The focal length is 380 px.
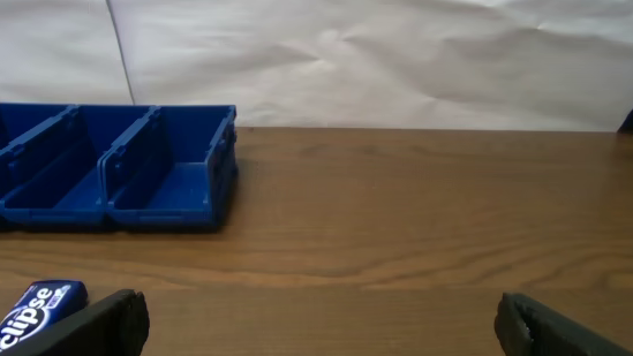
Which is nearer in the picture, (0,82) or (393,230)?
(393,230)

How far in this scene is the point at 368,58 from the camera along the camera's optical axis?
0.560 metres

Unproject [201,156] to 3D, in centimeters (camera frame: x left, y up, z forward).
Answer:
(15.1, 2.9, 49.8)

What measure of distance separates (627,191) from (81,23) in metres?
0.760

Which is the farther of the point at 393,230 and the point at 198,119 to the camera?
the point at 198,119

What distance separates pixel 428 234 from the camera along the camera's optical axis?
0.385 m

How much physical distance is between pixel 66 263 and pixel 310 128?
0.380m

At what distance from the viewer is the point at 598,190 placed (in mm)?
461

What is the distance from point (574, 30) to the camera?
53.4cm

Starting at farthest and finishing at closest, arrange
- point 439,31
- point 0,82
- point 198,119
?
point 0,82 > point 439,31 > point 198,119

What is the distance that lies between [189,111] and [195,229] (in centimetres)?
16.1

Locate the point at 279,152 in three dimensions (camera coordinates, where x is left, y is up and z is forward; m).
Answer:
(0.052, 0.036, 0.540)

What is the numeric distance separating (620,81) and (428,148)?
324 mm

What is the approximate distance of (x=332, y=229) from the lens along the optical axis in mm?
390

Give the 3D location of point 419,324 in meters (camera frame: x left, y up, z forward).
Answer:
(-0.080, -0.113, 0.289)

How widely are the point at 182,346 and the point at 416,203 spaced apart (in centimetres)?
28.1

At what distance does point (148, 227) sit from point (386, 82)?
0.393 metres

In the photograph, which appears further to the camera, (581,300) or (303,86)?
(303,86)

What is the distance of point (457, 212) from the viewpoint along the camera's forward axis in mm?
418

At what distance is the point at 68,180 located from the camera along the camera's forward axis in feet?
1.447

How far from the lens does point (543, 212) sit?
1.374ft

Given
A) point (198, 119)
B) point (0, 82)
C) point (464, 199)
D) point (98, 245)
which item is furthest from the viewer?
point (0, 82)

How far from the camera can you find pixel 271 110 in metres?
0.602
